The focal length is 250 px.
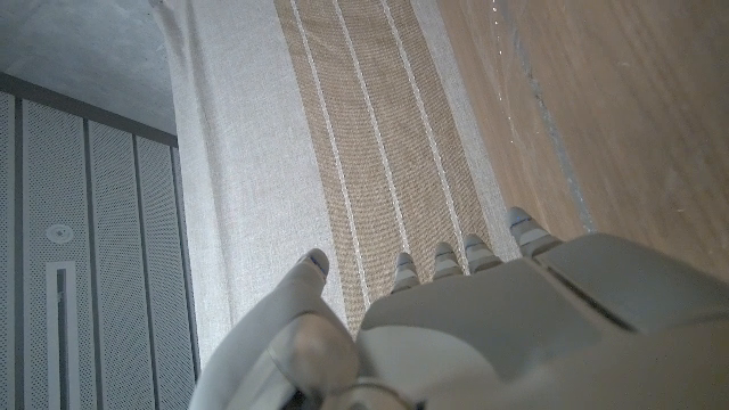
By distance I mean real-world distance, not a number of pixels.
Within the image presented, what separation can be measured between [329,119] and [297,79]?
142 millimetres

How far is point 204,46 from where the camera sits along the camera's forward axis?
769 mm

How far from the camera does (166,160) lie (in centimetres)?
136.3

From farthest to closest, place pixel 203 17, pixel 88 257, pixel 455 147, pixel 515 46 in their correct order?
pixel 88 257
pixel 203 17
pixel 455 147
pixel 515 46

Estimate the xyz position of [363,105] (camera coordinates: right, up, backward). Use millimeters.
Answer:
(-3, 233, -573)

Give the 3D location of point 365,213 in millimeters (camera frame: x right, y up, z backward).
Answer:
(-1, 7, -549)

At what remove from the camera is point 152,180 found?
1.264 m

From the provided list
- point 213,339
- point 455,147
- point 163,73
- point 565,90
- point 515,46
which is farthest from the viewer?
point 163,73

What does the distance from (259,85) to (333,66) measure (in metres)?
0.217

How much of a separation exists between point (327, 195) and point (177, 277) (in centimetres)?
106.2

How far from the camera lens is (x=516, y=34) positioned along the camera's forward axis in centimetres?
25.9

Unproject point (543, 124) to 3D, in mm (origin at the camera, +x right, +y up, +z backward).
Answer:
(179, 85, -254)

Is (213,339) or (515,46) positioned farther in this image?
(213,339)

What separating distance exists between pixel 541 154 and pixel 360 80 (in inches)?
17.00

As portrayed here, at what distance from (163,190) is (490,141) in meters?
1.509

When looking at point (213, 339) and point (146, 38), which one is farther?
point (146, 38)

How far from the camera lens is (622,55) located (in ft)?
0.476

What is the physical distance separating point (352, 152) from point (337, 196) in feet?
0.322

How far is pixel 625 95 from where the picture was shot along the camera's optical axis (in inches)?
5.92

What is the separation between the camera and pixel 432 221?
50.8 centimetres

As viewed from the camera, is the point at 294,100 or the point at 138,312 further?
the point at 138,312

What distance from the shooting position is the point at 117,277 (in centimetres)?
101.4

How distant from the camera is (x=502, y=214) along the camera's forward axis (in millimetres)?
478
